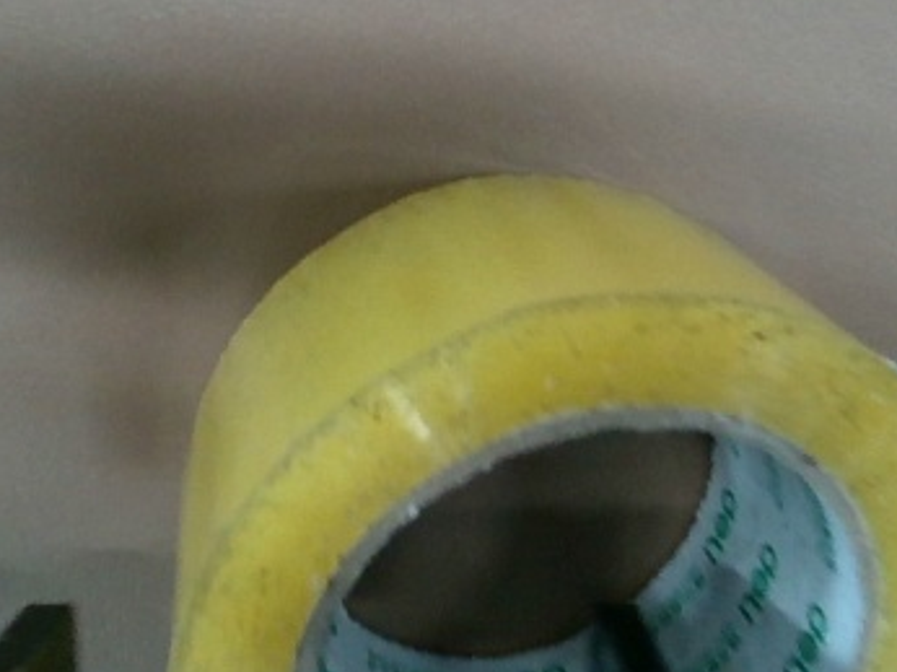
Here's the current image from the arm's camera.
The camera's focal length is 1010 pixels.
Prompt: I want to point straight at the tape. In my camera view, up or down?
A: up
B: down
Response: A

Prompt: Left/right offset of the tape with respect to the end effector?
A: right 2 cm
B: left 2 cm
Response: A

